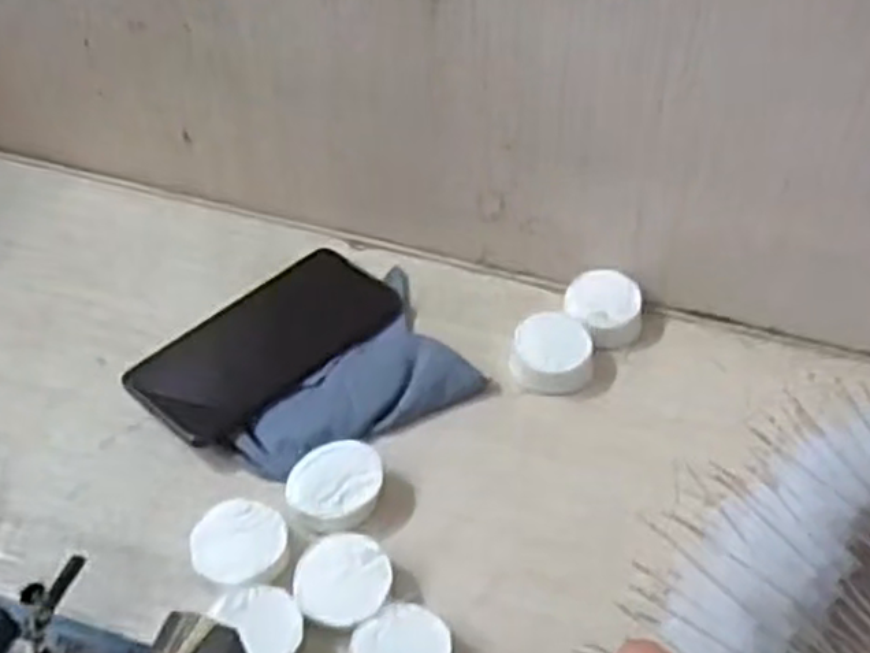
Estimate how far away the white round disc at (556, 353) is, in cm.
59.0
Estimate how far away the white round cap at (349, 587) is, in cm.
48.2
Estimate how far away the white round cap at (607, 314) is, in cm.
61.4
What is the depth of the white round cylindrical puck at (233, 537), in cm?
49.3
